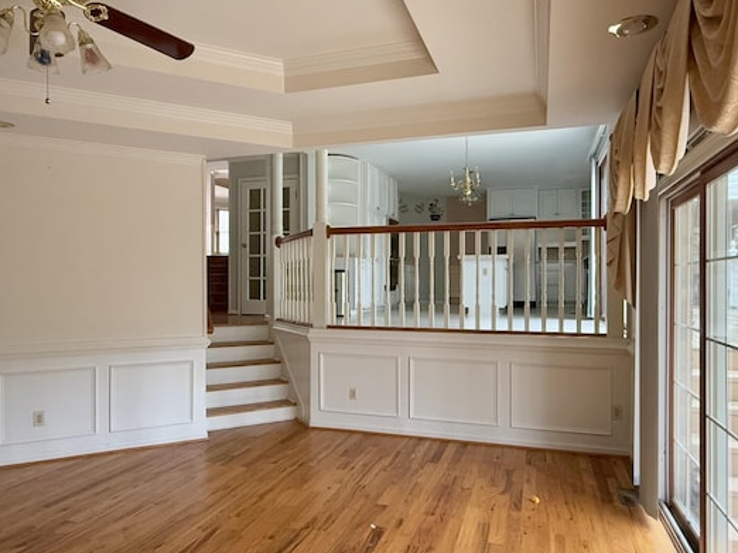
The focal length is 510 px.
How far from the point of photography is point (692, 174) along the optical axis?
2.38 metres

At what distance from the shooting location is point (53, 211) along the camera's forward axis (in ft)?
13.2

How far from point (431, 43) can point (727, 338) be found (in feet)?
6.58

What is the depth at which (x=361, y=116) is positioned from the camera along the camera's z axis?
392 centimetres

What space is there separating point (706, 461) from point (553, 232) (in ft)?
24.0

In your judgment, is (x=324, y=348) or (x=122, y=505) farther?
(x=324, y=348)

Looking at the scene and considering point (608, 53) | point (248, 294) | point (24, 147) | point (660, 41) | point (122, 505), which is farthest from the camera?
point (248, 294)

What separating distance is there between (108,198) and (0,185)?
27.8 inches

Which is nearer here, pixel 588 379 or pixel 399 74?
pixel 399 74

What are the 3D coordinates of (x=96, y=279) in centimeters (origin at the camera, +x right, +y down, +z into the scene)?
(-220, 2, 416)

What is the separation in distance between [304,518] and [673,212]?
2.74m

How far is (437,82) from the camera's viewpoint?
3.26 m

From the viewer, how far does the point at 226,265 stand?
349 inches

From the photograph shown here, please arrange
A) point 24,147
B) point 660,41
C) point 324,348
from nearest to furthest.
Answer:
1. point 660,41
2. point 24,147
3. point 324,348

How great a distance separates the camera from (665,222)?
2.82 metres

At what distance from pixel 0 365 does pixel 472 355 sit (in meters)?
3.63

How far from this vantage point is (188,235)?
451 centimetres

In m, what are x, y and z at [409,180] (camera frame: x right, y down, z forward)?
(0.76, -1.81, 9.57)

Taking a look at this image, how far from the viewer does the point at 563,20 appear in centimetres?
210

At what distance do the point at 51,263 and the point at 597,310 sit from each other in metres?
4.24

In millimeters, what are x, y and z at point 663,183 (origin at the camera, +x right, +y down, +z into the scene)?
(1604, -507, 2730)

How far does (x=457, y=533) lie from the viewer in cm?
274

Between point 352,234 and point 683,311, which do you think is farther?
point 352,234
